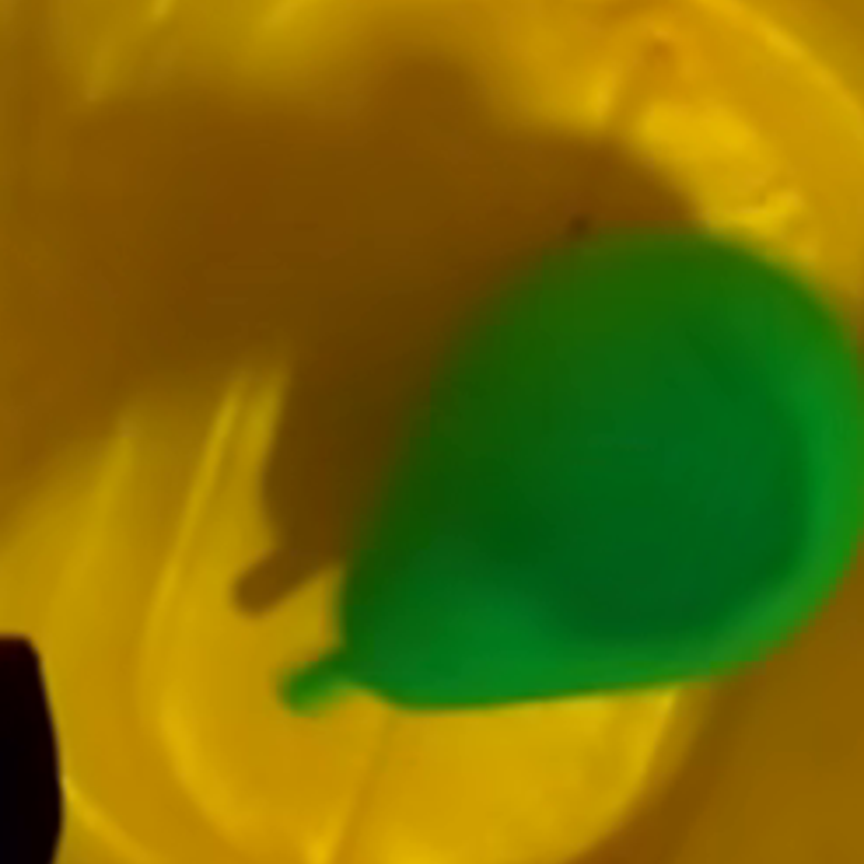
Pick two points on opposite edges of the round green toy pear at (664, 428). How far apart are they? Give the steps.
True size ≈ 7.9 cm
Edges: (531, 698), (751, 252)
Size in the image = √((751 - 531)² + (698 - 252)²) = 497 px
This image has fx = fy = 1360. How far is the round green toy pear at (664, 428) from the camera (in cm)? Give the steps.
Distance from the camera = focal length × true size / size in the image = 1360 × 7.9 / 497 = 21.6 cm
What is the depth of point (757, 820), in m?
0.241
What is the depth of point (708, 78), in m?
0.217
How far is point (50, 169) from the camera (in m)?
0.177
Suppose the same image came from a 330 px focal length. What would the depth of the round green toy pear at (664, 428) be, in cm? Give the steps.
Distance from the camera = focal length × true size / size in the image = 330 × 7.9 / 497 = 5.2 cm
